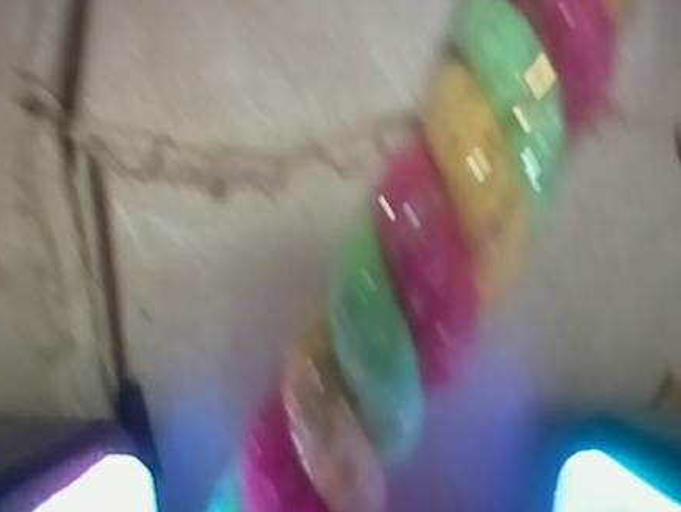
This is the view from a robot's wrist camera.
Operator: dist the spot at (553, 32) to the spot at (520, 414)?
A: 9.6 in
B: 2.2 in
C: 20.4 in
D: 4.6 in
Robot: B
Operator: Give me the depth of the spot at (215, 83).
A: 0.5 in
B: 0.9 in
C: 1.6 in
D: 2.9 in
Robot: D
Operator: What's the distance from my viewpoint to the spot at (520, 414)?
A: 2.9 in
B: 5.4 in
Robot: A
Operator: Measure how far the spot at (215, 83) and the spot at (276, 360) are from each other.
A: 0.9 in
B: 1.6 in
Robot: B
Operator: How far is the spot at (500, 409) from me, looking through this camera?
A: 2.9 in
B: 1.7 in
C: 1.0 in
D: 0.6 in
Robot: A
